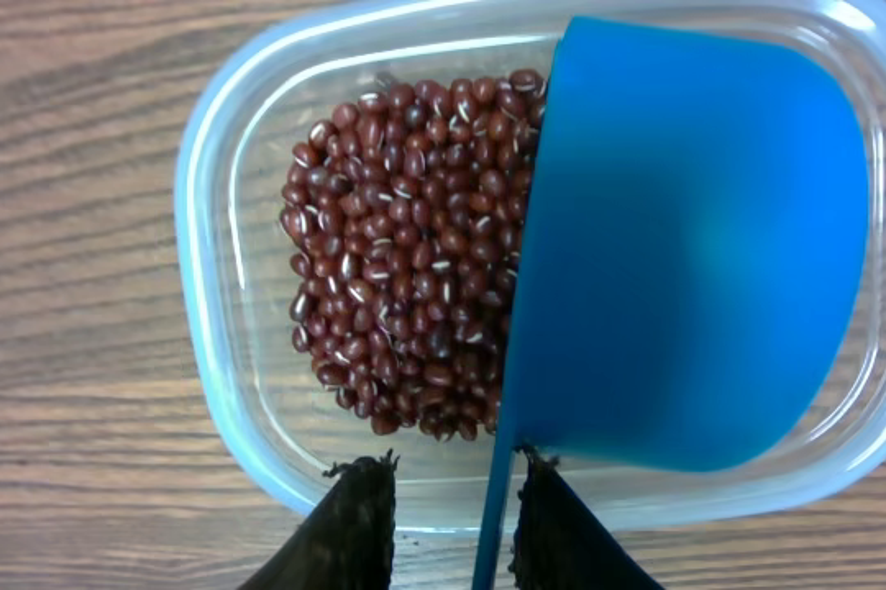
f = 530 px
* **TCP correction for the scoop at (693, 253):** 4.1 cm right and 3.8 cm up
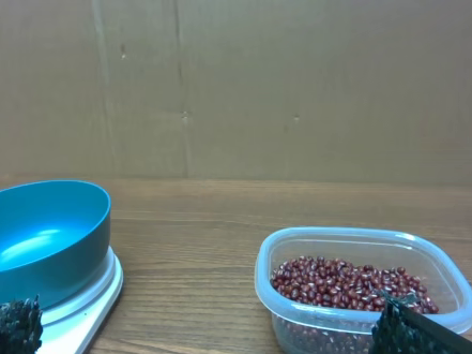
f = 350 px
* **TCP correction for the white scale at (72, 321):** 12.7 cm left and 16.6 cm down
